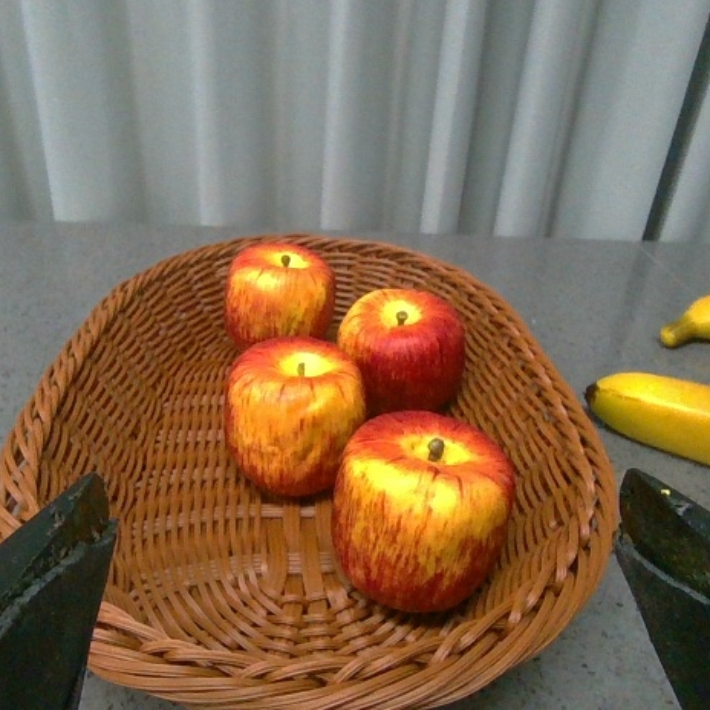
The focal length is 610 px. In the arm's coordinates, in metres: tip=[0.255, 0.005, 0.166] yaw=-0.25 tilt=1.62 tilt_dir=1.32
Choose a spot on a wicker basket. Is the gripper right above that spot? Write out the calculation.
Wicker basket: at (178, 649)
Spot straight below the gripper: below the image
Offset right in the image ≈ -0.041 m
Offset up in the image ≈ 0.029 m
Image right, in the arm's axes = (cos(yaw), sin(yaw)) = (cos(-0.25), sin(-0.25)) = (0.969, -0.247)
Image up, in the arm's axes = (-sin(yaw), cos(yaw)) = (0.247, 0.969)
Move = offset right × image right + offset up × image up = -0.041 × (0.969, -0.247) + 0.029 × (0.247, 0.969) = (-0.033, 0.038) m
Target = tip + move = (0.255, 0.005) + (-0.033, 0.038) = (0.222, 0.043) m
Distance to move = √((-0.033)² + 0.038²) = 0.050 m
Lined up (within 0.02 m)? 0.050 ≥ 0.02, so no
